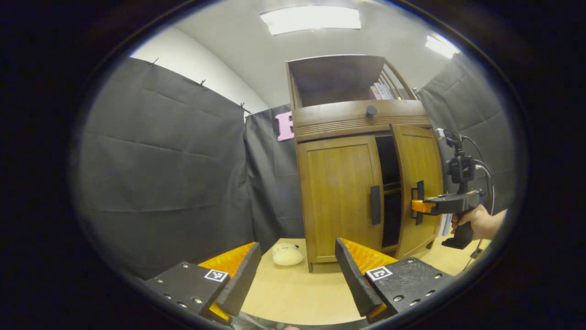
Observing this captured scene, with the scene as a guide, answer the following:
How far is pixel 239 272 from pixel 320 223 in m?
0.274

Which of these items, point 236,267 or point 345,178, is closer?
point 236,267

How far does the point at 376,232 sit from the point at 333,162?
218 millimetres

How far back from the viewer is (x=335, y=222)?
12.09 inches

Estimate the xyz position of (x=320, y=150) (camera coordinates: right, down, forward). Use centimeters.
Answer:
(6.4, -4.8, 33.4)

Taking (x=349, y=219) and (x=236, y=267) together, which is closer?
(x=236, y=267)

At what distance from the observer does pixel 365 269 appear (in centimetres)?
6.8

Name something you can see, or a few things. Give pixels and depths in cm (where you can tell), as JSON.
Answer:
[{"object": "pale plush toy", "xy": [285, 255]}, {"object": "round knob", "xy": [371, 110]}, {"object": "brown wooden shoe cabinet", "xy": [341, 123], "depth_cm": 32.7}]

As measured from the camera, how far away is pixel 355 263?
7.9 cm

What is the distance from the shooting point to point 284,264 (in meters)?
0.386

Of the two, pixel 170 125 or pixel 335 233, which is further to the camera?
pixel 170 125

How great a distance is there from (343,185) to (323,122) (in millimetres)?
178

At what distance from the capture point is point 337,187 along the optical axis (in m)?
0.317

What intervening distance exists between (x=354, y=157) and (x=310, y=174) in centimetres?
11.1

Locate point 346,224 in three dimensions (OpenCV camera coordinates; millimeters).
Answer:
(123, 148, 299)

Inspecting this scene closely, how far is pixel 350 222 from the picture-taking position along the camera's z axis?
29.7 centimetres

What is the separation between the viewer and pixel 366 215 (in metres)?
0.290

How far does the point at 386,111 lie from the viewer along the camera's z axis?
0.297 metres
